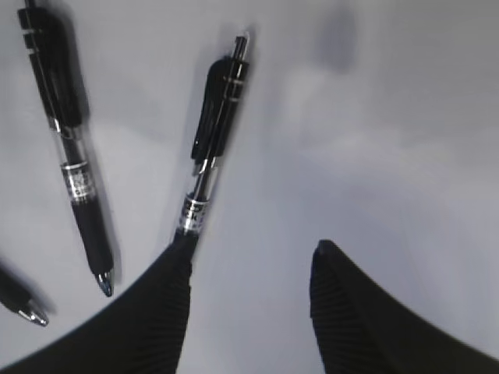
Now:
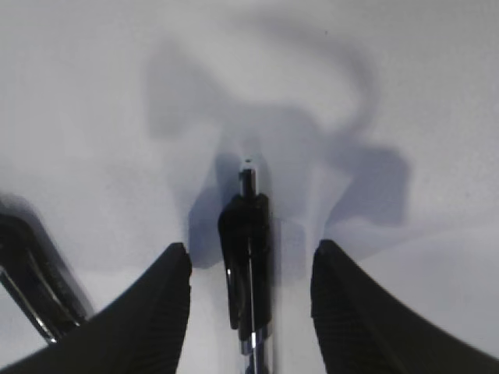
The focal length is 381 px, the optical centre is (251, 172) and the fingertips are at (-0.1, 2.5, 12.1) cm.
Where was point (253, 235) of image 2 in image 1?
[231, 83]
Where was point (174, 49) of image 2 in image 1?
out of view
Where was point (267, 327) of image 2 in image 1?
[217, 159]
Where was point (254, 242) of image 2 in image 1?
[230, 88]
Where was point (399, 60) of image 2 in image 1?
out of view
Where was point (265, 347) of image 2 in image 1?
[210, 174]
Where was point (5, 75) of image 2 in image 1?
out of view
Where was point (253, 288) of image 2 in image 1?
[217, 125]
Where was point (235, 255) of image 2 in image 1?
[213, 96]
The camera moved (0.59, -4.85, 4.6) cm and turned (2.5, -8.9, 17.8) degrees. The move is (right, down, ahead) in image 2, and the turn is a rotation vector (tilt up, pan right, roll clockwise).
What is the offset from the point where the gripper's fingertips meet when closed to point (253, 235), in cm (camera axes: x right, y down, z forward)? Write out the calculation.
In image 1: (231, 83)
Lens distortion: small
Corrected for the turn = (231, 83) rotated by (-2.5, 8.9, -17.8) degrees = (266, 101)
Shift in y = 101 − 235 = -134 px
Pixels from centre = 101 − 172 = -71 px
Depth = (focal length × move down − pixels from centre × move ahead) / shift = (381 × (-4.85) − (-71) × 4.6) / (-134) = (-1847.85 − (-326.6)) / (-134) = -1521.25 / (-134) = 11.4 cm
Right of the camera = (x − centre x) × depth / focal length = (253 − 251) × 11.4 / 381 = 0.1 cm
Down from the camera = (y − centre y) × depth / focal length = (235 − 172) × 11.4 / 381 = 1.9 cm
Offset = (right, down, depth) − fingertips = (0.1, 1.9, 11.4) − (-0.1, 2.5, 12.1) = (0.2, -0.6, -0.7) cm
Would closing now pinch that exact spot? yes
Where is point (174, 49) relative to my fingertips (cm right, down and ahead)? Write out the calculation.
In image 1: out of view, so can't triangulate
Estimated depth ≈ 10.8 cm
Right of the camera = (x − centre x) × depth / focal length = (174 − 251) × 10.8 / 381 = -2.2 cm
Down from the camera = (y − centre y) × depth / focal length = (49 − 172) × 10.8 / 381 = -3.5 cm
Offset = (right, down, depth) − fingertips = (-2.2, -3.5, 10.8) − (-0.1, 2.5, 12.1) = (-2.1, -6.0, -1.3) cm
Would closing now pinch that exact spot? no
